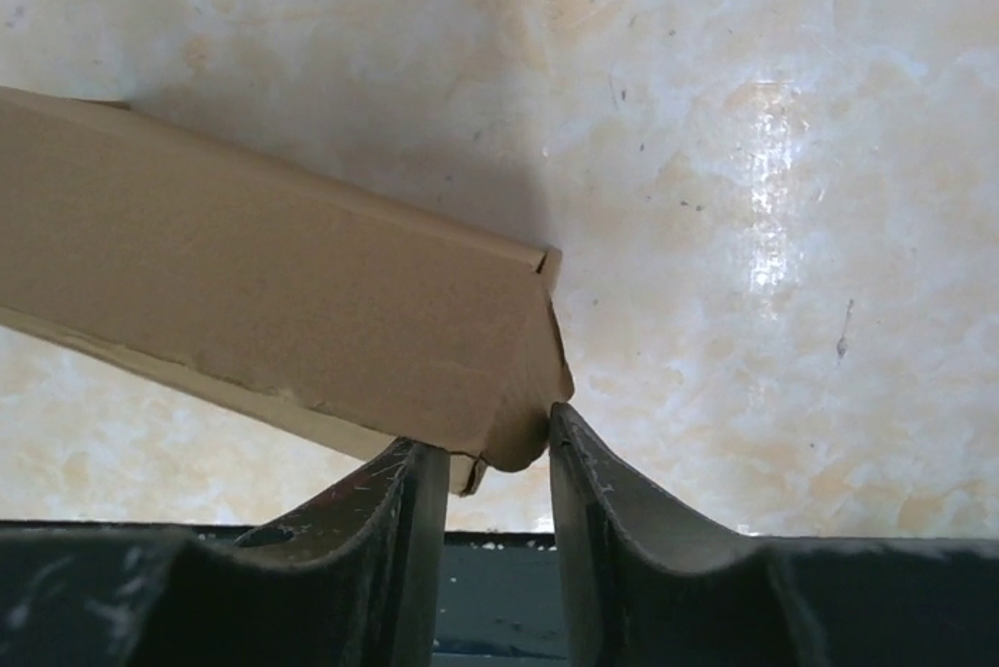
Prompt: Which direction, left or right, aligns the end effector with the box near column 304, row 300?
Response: Looks like left.

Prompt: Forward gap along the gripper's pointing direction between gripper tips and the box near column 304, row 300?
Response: 16 millimeters in the pointing direction.

